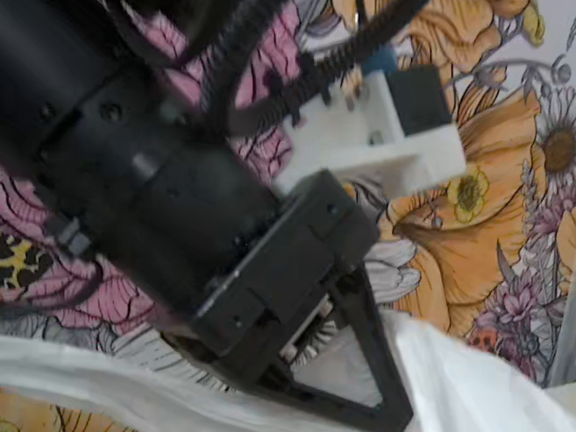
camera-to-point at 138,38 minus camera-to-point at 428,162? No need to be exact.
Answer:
-3 cm
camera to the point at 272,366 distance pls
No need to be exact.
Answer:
22 cm
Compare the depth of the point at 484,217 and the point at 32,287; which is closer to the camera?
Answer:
The point at 32,287
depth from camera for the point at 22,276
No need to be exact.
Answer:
56 cm
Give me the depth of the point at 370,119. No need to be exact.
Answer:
26 cm
